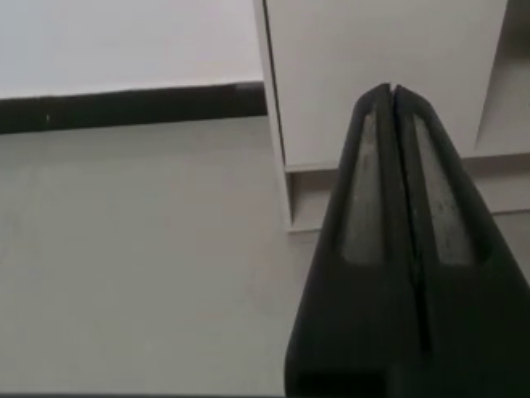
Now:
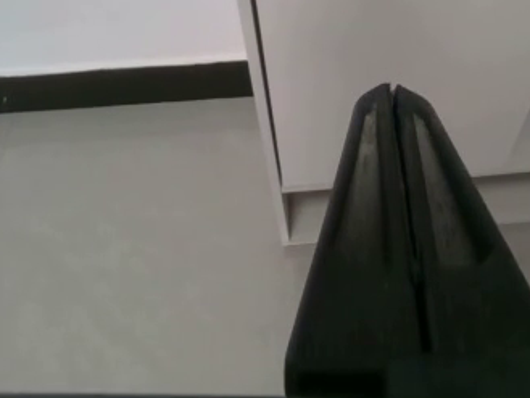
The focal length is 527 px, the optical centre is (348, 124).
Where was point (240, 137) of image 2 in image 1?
[250, 148]
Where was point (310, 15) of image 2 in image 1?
[310, 3]
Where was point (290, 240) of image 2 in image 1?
[293, 226]
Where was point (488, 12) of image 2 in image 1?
[444, 2]
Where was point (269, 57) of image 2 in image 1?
[280, 38]
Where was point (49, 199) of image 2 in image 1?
[83, 198]
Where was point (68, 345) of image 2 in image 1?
[98, 316]
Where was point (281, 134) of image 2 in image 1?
[287, 111]
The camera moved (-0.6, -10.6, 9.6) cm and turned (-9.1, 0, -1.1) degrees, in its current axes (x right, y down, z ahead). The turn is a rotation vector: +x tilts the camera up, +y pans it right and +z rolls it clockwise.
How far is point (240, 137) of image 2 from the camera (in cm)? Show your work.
Match in image 1: (250, 148)
Lens distortion: small
With the camera's turn undone = (250, 148) rotated by (9.1, 0, 1.1) degrees = (250, 62)
Shift in y = 62 - 137 = -75 px
Pixels from centre = 62 - 124 = -62 px
Depth = (focal length * move down - pixels from centre * move ahead) / shift = (527 * (-10.6) - (-62) * 9.6) / (-75) = (-5586.2 - (-595.2)) / (-75) = -4991 / (-75) = 66.5 cm
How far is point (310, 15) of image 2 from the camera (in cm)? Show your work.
Match in image 1: (310, 3)
Lens distortion: small
With the camera's turn undone = (310, 3) rotated by (9.1, 0, 1.1) degrees = (311, -90)
Shift in y = -90 - 15 = -105 px
Pixels from centre = -90 - 124 = -214 px
Depth = (focal length * move down - pixels from centre * move ahead) / shift = (527 * (-10.6) - (-214) * 9.6) / (-105) = (-5586.2 - (-2054.4)) / (-105) = -3531.8 / (-105) = 33.6 cm
